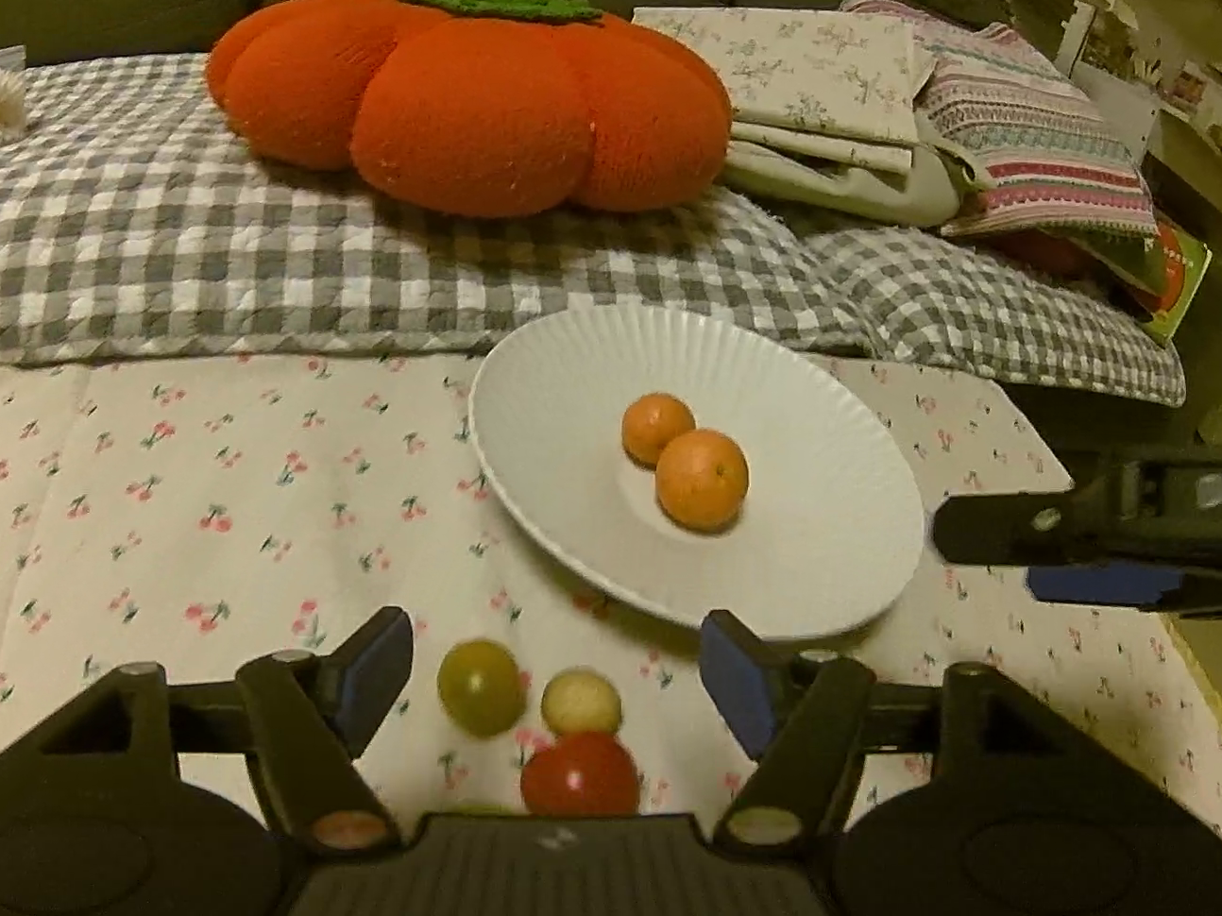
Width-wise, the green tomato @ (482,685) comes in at 28 mm.
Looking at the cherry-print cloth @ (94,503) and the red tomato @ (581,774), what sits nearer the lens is the red tomato.
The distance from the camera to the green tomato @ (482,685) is 218 mm.
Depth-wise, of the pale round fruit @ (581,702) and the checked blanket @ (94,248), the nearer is the pale round fruit.
